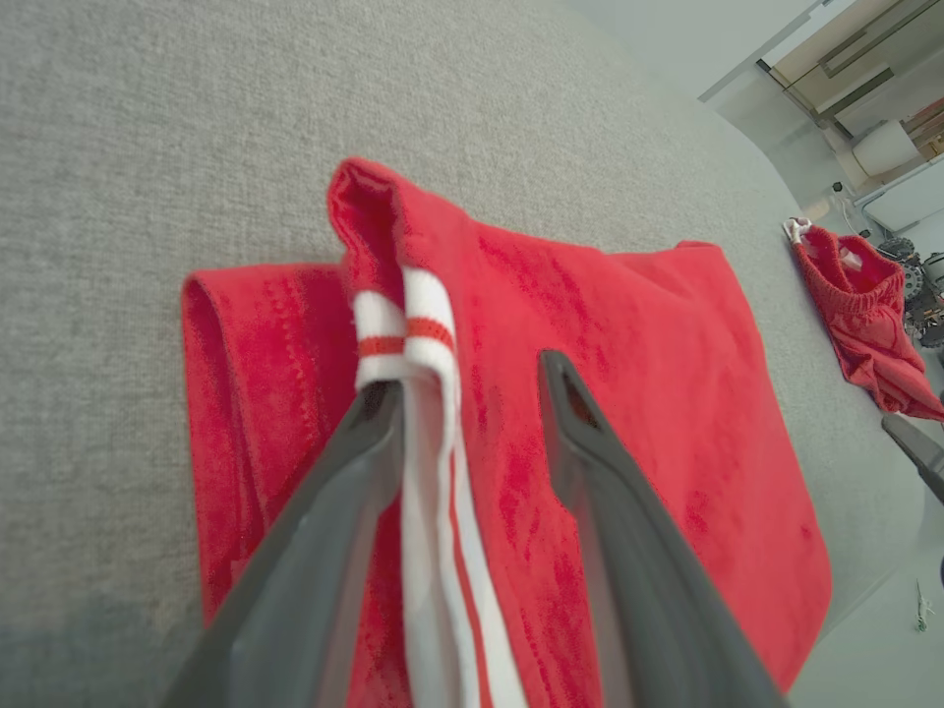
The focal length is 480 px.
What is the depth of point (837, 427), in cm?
32.1
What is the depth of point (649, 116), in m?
0.32
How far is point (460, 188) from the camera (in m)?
0.17
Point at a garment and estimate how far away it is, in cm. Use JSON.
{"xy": [854, 278], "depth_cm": 37.5}
